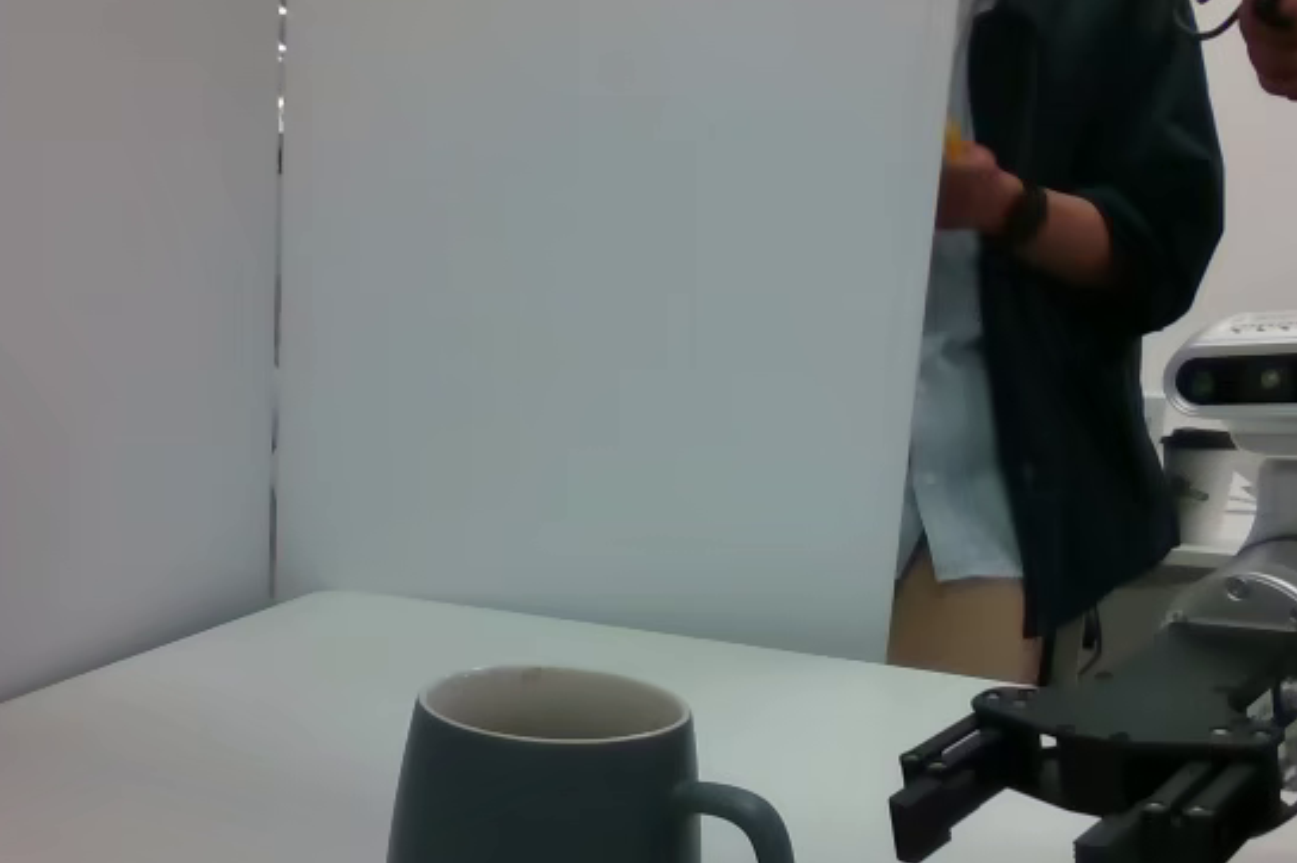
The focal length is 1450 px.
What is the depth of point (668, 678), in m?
0.81
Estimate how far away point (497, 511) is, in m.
0.97
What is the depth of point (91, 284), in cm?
76.0
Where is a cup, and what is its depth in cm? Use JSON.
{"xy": [544, 845], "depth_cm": 39.5}
